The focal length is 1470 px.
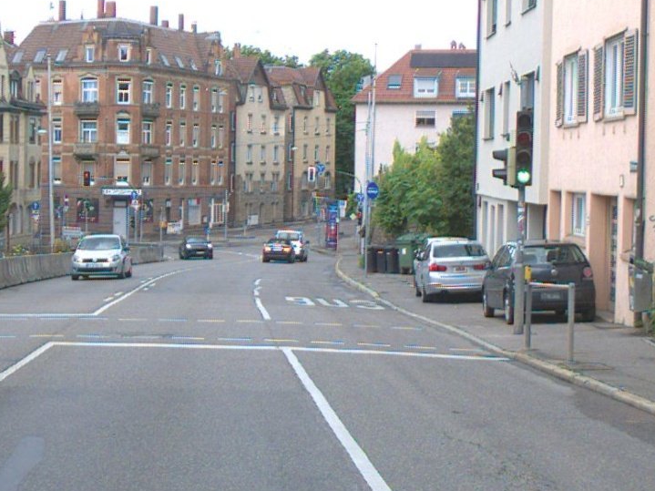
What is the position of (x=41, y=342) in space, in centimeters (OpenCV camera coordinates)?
(-411, 132, 2094)

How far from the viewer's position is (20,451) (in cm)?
1071

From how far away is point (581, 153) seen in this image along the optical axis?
3000 centimetres

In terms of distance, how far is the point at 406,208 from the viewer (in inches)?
1919

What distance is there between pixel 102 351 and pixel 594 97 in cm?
1298

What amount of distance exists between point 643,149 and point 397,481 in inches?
619

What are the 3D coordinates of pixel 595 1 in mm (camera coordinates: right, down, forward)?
(5195, -4533, 28897)

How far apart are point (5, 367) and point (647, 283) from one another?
10720 mm

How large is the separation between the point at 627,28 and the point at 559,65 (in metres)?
7.11

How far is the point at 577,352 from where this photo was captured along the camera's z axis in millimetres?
19495

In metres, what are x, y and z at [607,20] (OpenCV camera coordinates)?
(5.20, -4.00, 27.66)

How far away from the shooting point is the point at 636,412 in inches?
575

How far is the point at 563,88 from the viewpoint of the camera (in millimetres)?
31658

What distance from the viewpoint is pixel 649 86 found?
79.1 ft

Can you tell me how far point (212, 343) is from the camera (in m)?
21.6

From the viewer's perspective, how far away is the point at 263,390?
1520 cm
